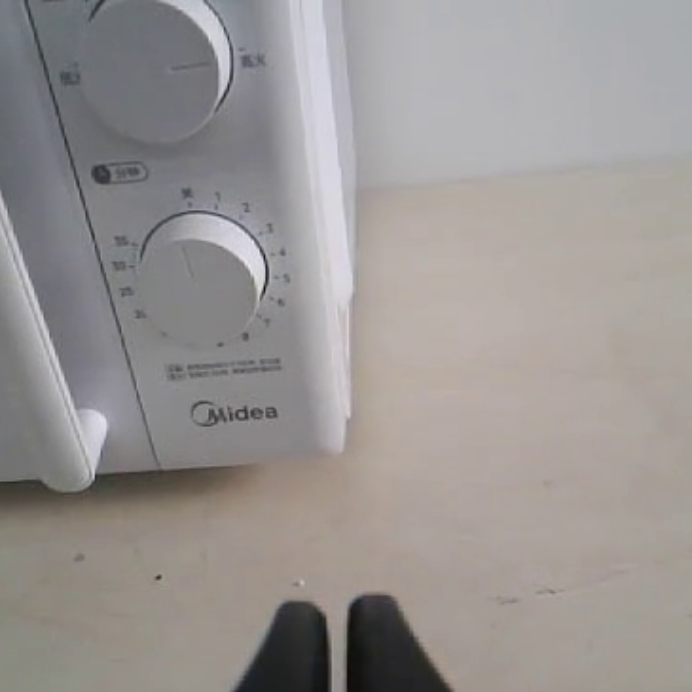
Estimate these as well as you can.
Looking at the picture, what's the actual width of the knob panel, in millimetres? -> 45 millimeters
